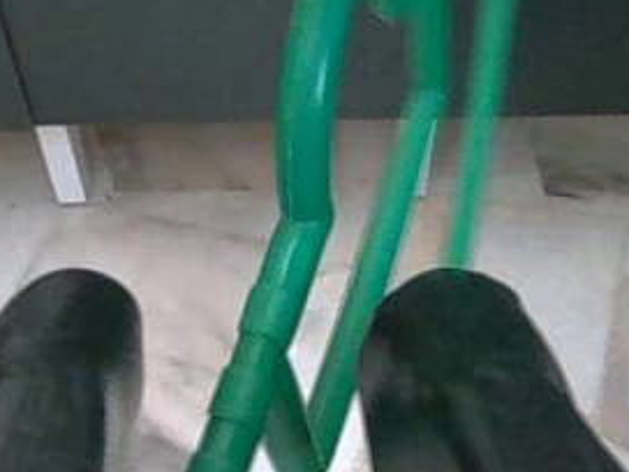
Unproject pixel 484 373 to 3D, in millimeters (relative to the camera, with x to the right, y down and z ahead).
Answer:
(15, 12, 83)

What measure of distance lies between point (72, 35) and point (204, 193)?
347mm

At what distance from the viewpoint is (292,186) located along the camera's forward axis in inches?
4.39

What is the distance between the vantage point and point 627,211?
3.534 feet

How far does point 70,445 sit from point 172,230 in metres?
1.013

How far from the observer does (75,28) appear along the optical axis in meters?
0.783

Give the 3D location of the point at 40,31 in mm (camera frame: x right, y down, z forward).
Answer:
(-234, -175, 783)

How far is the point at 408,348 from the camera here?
0.304 ft

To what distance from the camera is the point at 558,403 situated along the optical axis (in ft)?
0.267

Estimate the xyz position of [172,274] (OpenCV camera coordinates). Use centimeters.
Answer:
(-15.9, 4.3, 102.9)

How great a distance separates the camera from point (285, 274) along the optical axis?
109 millimetres

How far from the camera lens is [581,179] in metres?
1.109

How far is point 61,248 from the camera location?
105.3 centimetres

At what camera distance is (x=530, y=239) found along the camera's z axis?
1.056m
